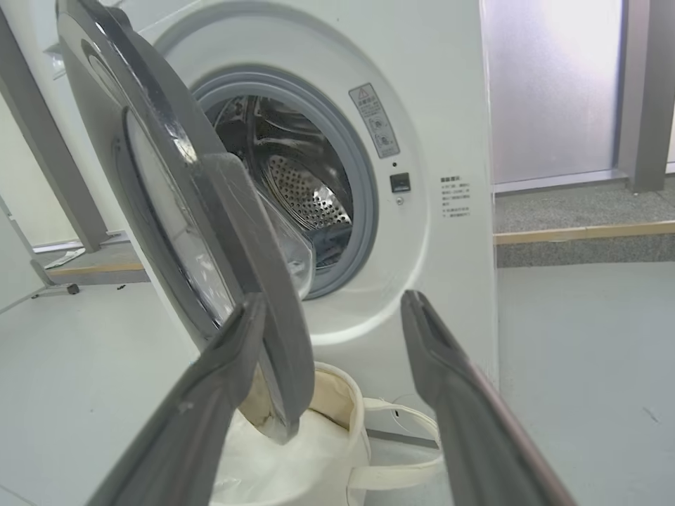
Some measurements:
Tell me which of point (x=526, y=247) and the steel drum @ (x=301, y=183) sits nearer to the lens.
The steel drum @ (x=301, y=183).

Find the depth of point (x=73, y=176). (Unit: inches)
About 69.0 in.

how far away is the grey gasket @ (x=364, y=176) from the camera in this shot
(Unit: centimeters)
About 42.0 cm.

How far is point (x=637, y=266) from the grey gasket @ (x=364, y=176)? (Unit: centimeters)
About 94.1 cm.

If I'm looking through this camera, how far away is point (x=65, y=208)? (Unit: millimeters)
About 1750 mm.

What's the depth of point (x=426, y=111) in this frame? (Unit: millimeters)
About 351 mm.

